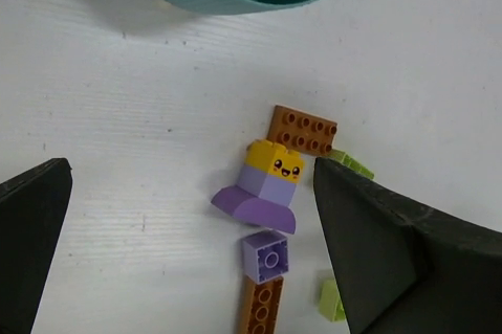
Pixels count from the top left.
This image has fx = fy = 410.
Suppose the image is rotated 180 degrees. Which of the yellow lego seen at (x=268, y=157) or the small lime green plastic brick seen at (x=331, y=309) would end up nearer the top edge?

The small lime green plastic brick.

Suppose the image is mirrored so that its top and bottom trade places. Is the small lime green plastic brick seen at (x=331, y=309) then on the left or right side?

Right.

